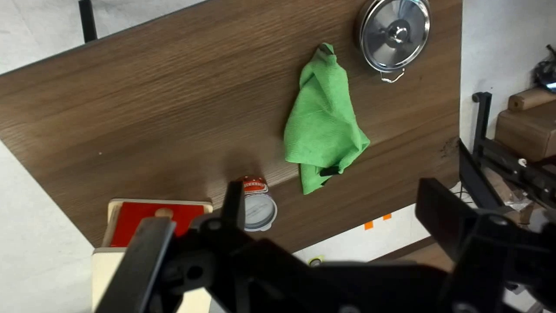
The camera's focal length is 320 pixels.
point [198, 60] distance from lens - 40.8 cm
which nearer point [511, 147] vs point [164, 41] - point [164, 41]
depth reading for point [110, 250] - 38.5 cm
